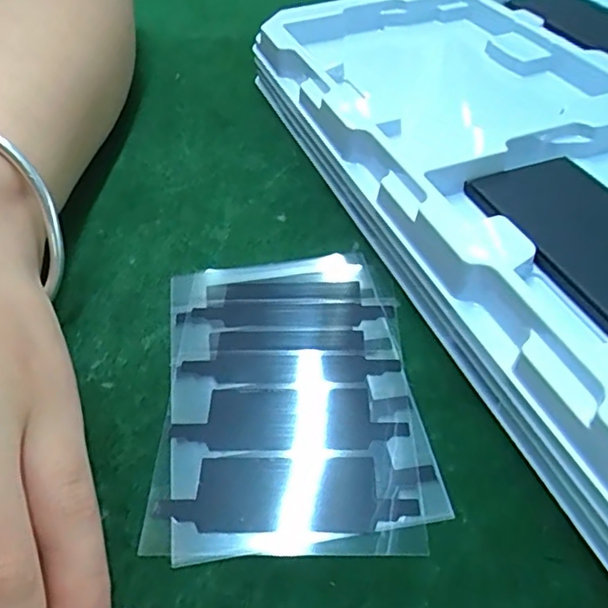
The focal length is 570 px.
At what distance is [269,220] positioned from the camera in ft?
0.696

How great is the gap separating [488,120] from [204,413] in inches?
8.75

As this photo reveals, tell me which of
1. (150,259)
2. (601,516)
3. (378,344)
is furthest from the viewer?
(150,259)

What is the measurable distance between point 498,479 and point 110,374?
0.109 meters

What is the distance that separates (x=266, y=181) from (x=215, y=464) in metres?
0.124

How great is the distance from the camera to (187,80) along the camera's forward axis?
0.296 metres

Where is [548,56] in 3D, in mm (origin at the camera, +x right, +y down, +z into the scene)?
(102, -104, 239)

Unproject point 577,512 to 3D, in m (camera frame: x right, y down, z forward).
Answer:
(0.060, 0.046, 0.125)

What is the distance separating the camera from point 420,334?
0.171 m

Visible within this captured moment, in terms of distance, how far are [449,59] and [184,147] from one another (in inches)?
6.07

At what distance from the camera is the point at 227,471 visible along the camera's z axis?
0.469ft

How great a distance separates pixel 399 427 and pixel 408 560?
34 millimetres

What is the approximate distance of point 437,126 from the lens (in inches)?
13.28

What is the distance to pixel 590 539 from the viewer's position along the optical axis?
123 millimetres

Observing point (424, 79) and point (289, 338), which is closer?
point (289, 338)

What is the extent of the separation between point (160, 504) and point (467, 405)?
0.083m

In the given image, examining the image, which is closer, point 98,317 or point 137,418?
point 137,418

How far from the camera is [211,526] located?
134mm

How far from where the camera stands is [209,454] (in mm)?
146

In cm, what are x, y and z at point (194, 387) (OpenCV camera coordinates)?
(-3.1, 2.3, 16.0)

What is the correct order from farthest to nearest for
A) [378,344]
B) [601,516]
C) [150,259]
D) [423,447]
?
[150,259], [378,344], [423,447], [601,516]

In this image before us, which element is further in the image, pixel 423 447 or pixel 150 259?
pixel 150 259

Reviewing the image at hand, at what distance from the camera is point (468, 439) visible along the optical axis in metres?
0.146
